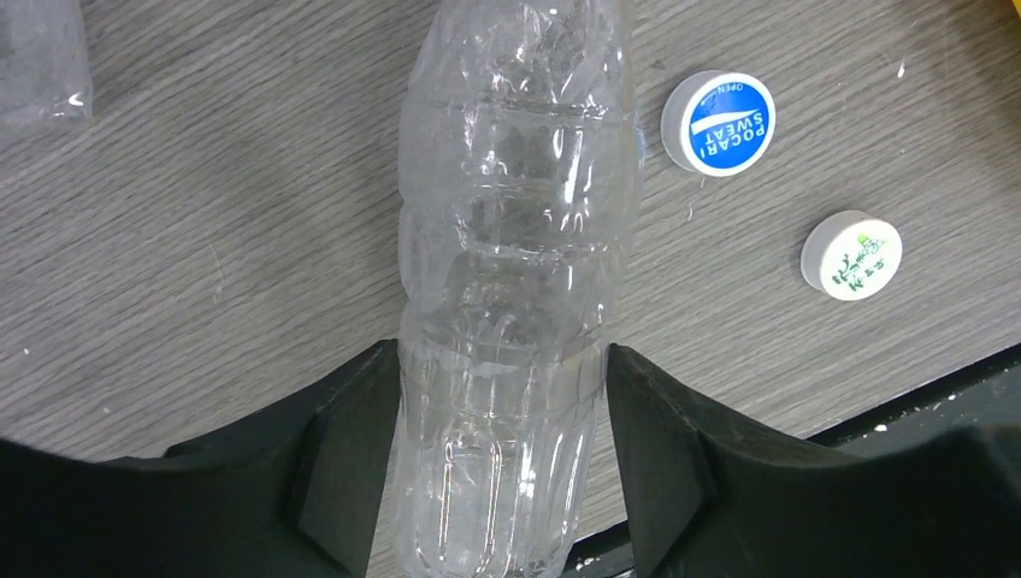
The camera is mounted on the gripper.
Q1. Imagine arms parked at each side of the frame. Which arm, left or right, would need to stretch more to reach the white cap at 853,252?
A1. left

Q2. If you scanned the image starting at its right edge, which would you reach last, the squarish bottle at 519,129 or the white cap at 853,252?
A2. the squarish bottle

